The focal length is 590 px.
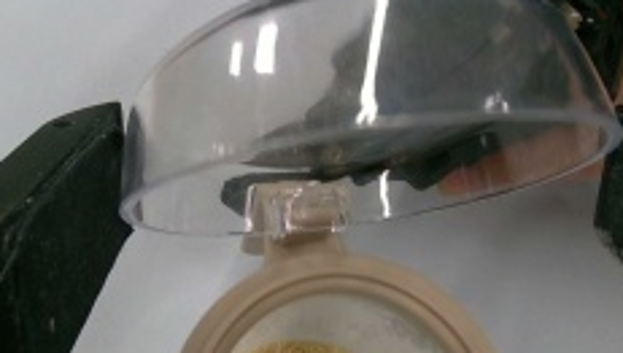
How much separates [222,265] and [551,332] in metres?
0.136

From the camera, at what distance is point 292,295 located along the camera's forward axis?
14.2 cm

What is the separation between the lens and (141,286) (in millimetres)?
229

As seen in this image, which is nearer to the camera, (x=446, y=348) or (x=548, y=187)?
(x=446, y=348)

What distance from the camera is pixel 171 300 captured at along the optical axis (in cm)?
22.8

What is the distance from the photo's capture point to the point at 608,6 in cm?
14.0

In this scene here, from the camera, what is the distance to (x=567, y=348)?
24.2cm

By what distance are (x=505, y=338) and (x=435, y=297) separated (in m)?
0.111

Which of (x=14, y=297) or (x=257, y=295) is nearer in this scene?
(x=14, y=297)

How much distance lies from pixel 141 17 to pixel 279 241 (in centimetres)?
19.2

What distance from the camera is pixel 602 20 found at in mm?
141

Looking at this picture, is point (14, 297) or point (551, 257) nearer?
point (14, 297)

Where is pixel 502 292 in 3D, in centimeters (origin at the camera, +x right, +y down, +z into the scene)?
(8.0, 4.8, 24.9)

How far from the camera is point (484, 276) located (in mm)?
251

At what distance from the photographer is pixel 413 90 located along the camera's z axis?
0.068 metres

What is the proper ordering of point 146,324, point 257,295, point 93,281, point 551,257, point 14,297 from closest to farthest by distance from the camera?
point 14,297
point 93,281
point 257,295
point 146,324
point 551,257

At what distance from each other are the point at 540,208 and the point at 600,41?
140 millimetres

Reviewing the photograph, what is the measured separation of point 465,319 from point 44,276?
0.333ft

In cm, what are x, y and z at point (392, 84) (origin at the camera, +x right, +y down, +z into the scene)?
(0.9, -1.1, 6.8)

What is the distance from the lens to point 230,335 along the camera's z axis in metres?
0.137

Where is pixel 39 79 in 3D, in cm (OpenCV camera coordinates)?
(-12.6, -4.5, 26.6)

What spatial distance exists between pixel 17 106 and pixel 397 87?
238mm

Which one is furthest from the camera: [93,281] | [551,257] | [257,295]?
[551,257]
